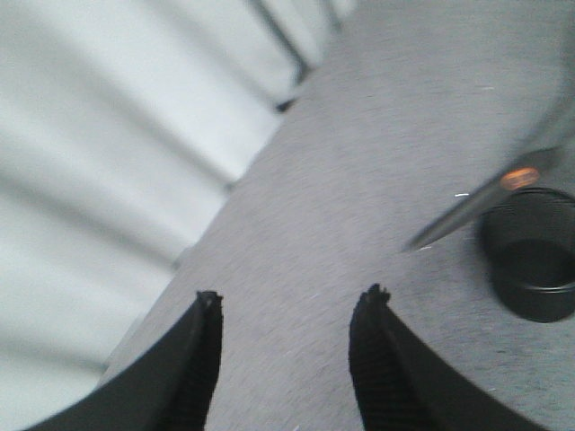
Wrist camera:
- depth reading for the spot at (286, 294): 51 cm
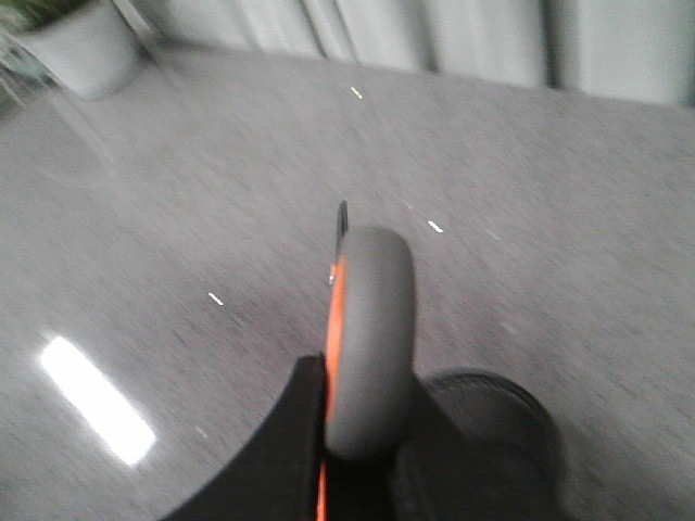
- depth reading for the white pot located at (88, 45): 84 cm
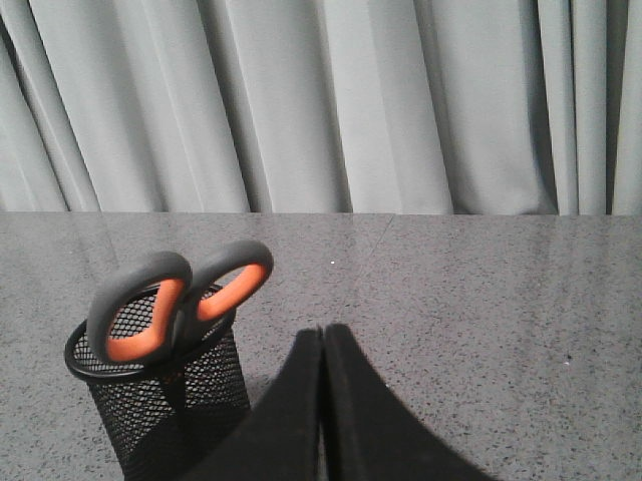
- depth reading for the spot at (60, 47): 68 cm
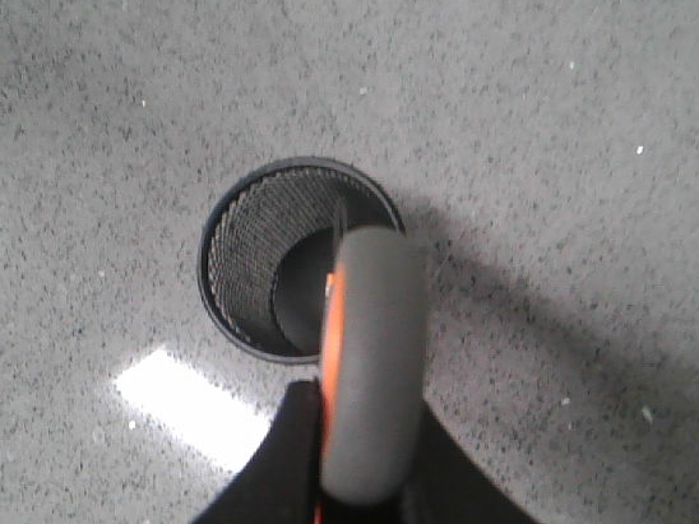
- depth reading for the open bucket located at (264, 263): 33 cm
